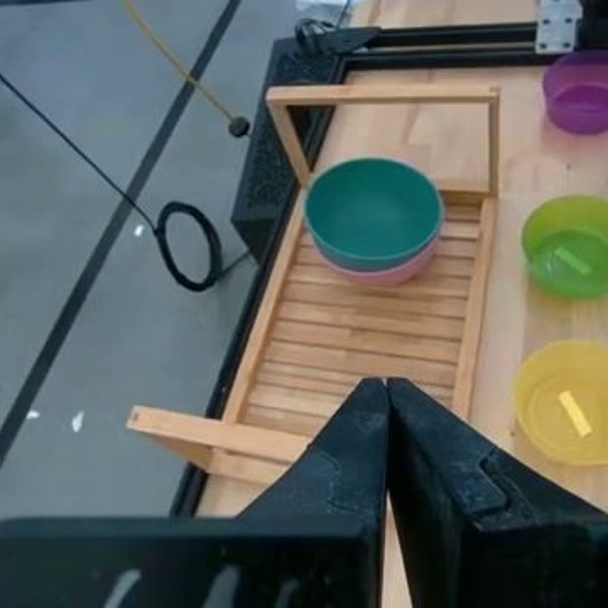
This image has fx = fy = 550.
How wide is the teal bowl at (372, 213) from the gripper's point of view in cm? No need to be exact.
15 cm.
How far is the pink plastic bowl at (595, 78) from me, looking through this camera in cm? No need to be exact.
71 cm.
Checking: how far is the teal bowl at (372, 213) from my camera right now in cm? No need to be exact.
62 cm.
